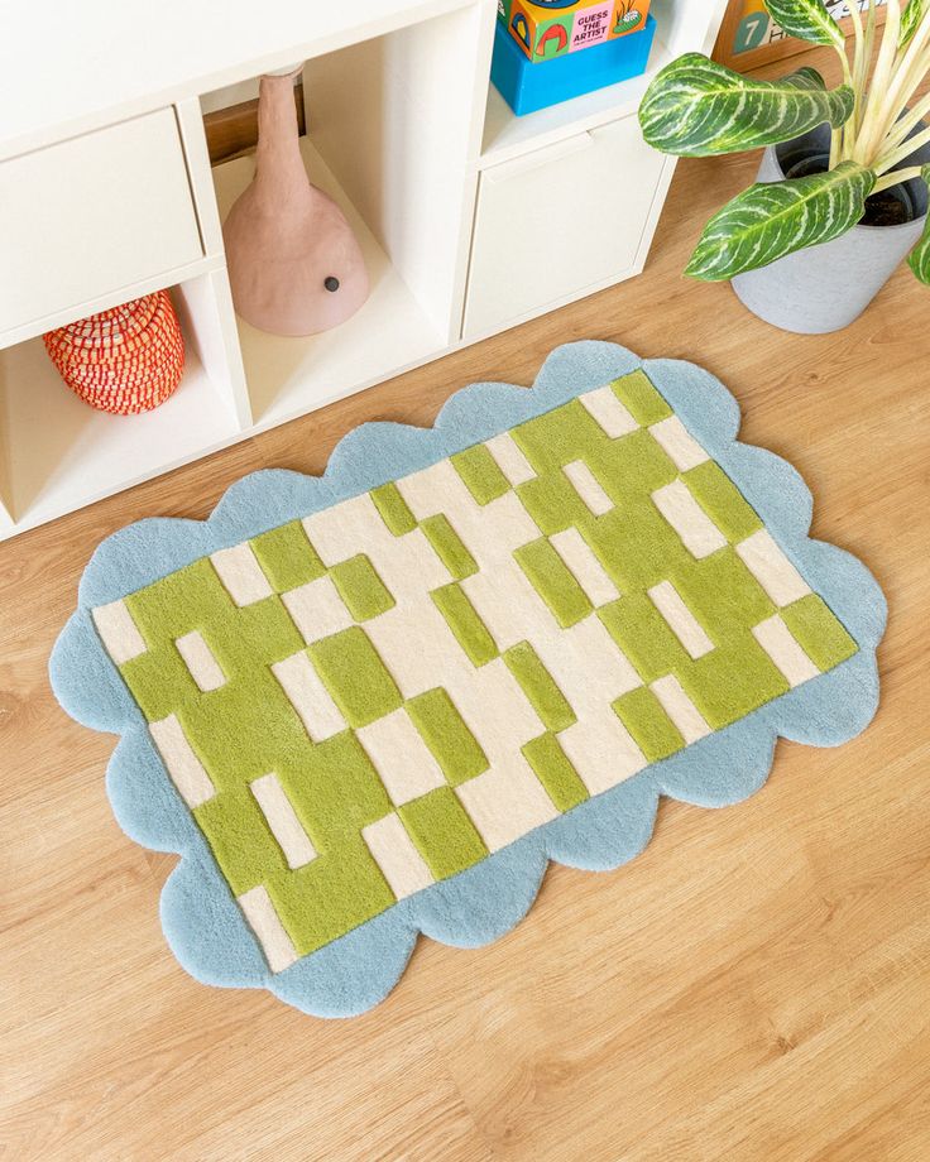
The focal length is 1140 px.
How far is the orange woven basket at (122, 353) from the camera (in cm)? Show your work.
Edges: (58, 373), (181, 328)
True size ≈ 16.4 cm
Size in pixels = √((181 - 58)² + (373 - 328)²) = 131 px
Distance = focal length × true size / size in pixels = 1140 × 16.4 / 131 = 142.7 cm
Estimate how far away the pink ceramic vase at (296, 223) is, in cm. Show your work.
Edges: (263, 76), (344, 322)
True size ≈ 34.7 cm
Size in pixels = √((344 - 263)² + (322 - 76)²) = 259 px
Distance = focal length × true size / size in pixels = 1140 × 34.7 / 259 = 152.7 cm
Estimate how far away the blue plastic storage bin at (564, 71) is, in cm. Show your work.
Edges: (491, 67), (647, 64)
True size ≈ 18.7 cm
Size in pixels = √((647 - 491)² + (67 - 64)²) = 156 px
Distance = focal length × true size / size in pixels = 1140 × 18.7 / 156 = 136.7 cm
